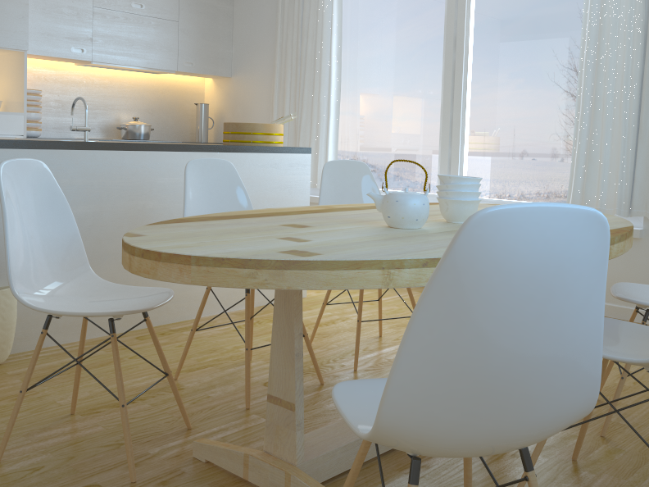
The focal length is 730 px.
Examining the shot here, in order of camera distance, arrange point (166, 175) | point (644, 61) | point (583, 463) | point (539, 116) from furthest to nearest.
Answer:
point (539, 116) → point (644, 61) → point (166, 175) → point (583, 463)

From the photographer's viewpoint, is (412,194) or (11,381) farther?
(11,381)

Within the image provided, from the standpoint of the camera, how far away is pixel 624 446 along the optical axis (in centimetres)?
250

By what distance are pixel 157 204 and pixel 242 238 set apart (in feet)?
6.46

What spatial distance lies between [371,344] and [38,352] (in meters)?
1.79

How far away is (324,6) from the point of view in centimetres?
559

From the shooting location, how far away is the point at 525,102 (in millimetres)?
4724

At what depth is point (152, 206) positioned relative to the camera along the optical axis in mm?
3700

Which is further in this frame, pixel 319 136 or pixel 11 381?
pixel 319 136

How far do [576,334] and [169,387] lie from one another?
2012mm

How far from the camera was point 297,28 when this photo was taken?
19.2ft

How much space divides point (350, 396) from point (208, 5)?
5.41 meters

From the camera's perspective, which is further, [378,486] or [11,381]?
[11,381]

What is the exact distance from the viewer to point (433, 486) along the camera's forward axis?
216cm

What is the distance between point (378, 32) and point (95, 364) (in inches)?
136

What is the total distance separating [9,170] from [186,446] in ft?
3.38

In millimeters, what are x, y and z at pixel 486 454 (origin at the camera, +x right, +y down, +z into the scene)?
(281, 366, 1295)

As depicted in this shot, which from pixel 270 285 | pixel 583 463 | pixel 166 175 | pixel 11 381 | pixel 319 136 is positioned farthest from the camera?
pixel 319 136

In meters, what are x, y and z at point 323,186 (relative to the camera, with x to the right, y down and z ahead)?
(-0.01, -0.28, 3.52)

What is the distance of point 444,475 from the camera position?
7.33 feet

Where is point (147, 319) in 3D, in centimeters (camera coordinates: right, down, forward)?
(-58, 25, 239)

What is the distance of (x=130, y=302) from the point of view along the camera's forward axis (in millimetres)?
2326

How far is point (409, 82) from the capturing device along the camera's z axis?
17.5ft
